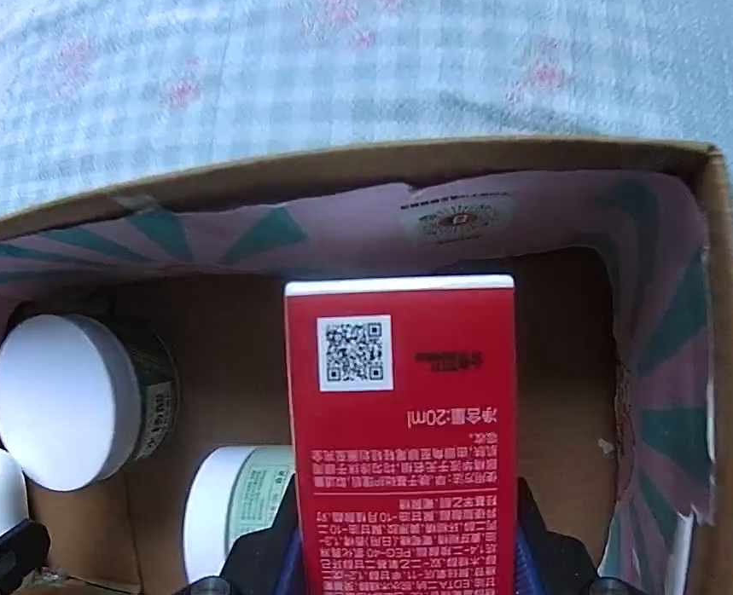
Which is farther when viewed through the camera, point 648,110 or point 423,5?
point 423,5

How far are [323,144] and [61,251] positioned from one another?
0.355 ft

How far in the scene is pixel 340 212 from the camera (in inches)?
4.77

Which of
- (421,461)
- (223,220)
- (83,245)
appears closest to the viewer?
(421,461)

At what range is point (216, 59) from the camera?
0.720 ft

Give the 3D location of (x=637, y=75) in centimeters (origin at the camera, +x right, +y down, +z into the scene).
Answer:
(10.7, -9.4, 17.9)

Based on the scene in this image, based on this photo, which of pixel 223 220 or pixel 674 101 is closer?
pixel 223 220

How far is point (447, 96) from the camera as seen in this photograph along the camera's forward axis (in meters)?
0.195

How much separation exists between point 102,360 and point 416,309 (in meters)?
0.133

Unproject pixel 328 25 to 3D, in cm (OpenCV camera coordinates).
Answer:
(-1.8, -12.1, 20.9)

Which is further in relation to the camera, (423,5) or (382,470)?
(423,5)

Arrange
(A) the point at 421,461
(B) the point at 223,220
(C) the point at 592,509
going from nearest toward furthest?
(A) the point at 421,461 < (B) the point at 223,220 < (C) the point at 592,509

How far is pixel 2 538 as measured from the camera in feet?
0.439

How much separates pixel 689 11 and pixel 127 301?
11.08 inches

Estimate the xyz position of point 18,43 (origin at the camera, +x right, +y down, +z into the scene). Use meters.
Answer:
(-0.229, -0.173, 0.257)

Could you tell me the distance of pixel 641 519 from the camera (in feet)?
0.433

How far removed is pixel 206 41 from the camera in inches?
8.73

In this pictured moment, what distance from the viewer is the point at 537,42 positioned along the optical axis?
18.8 centimetres

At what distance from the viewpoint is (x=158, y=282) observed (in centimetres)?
21.3

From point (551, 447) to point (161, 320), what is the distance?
16.6 centimetres

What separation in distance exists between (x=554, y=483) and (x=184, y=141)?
0.211m

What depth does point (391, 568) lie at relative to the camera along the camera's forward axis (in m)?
0.080
